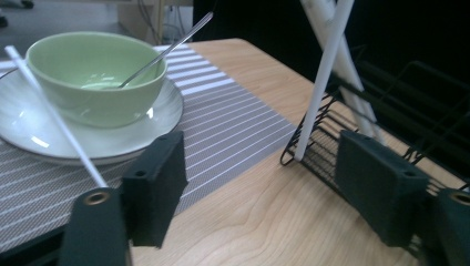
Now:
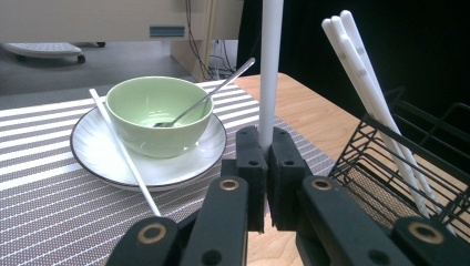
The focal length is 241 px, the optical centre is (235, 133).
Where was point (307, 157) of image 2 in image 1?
[268, 124]
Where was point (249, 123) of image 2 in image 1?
[208, 90]
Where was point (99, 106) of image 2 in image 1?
[20, 68]
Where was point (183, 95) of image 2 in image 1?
[131, 56]
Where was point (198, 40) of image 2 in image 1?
[149, 5]
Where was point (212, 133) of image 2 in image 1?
[167, 100]
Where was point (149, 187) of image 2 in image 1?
[94, 160]
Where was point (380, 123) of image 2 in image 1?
[343, 80]
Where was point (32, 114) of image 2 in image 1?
out of view
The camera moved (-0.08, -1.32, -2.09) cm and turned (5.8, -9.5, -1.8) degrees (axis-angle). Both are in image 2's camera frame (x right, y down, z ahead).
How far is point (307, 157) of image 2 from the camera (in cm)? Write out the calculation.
In image 1: (268, 124)
Lens distortion: small
With the camera's turn undone = (268, 124) rotated by (-5.8, 9.5, 1.8) degrees = (310, 150)
Shift in y = 150 - 157 = -7 px, too small to triangulate
Depth ≈ 36.2 cm
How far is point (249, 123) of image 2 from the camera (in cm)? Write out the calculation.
In image 1: (208, 90)
Lens distortion: small
With the camera's turn undone = (208, 90) rotated by (-5.8, 9.5, 1.8) degrees = (249, 115)
Shift in y = 115 - 123 = -8 px, too small to triangulate
Depth ≈ 40.7 cm
